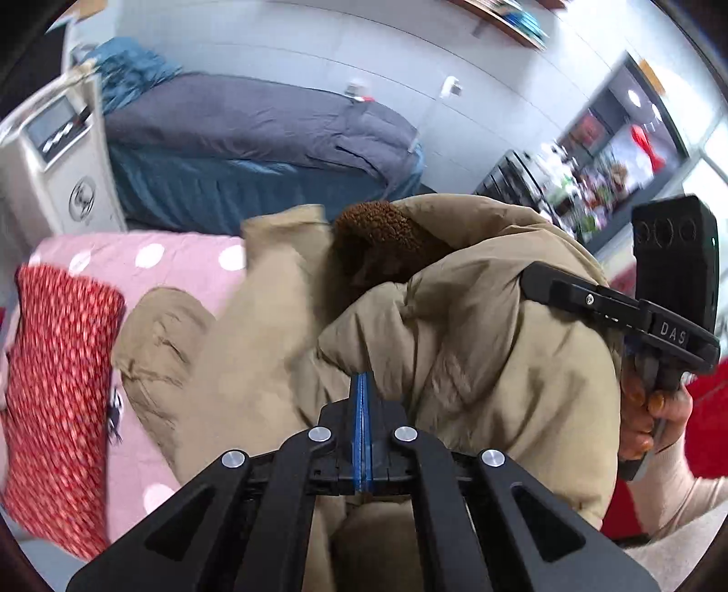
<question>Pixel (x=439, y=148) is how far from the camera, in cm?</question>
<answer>135.7</answer>
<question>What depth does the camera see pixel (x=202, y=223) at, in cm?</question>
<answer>112.9</answer>
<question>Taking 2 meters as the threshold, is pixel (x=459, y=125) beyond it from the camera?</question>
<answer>No.</answer>
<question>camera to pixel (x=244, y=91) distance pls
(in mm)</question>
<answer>943</answer>
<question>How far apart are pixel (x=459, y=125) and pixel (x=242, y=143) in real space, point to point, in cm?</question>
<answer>108.9</answer>
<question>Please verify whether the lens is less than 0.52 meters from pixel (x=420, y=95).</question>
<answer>No.</answer>
